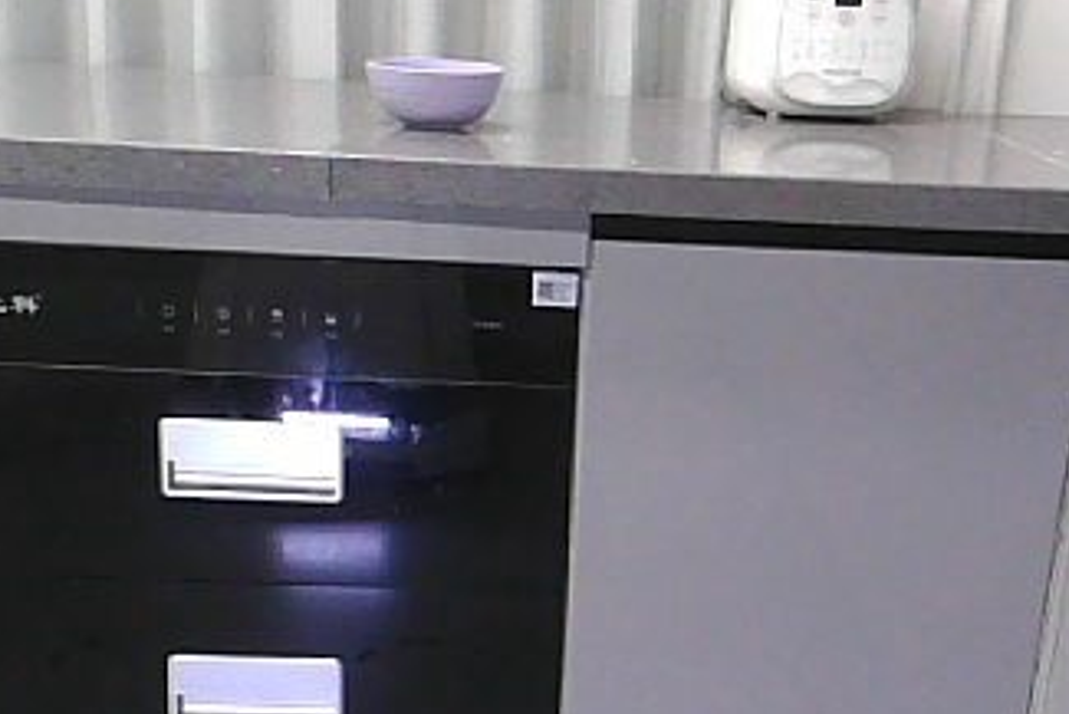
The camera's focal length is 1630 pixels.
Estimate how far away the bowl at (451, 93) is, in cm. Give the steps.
True size ~ 11.6 cm
Edges: (373, 93), (495, 93)
Size in the image = 495 - 373 = 122 px
Depth = focal length * true size / size in the image = 1630 * 11.6 / 122 = 155.0 cm
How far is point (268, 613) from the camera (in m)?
1.57
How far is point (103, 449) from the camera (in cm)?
150.1
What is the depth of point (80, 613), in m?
1.56
